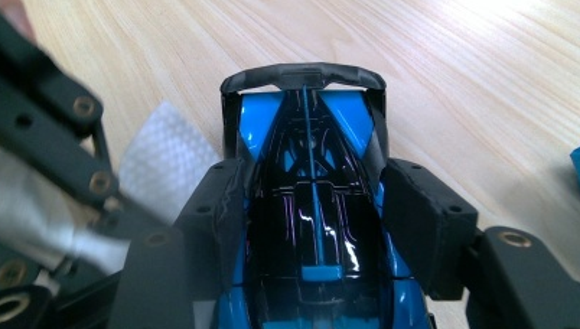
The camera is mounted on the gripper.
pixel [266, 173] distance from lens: 0.096 m
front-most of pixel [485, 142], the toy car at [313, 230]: The toy car at [313, 230]
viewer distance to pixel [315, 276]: 0.078 m
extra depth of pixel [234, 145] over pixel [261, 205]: 0.020 m
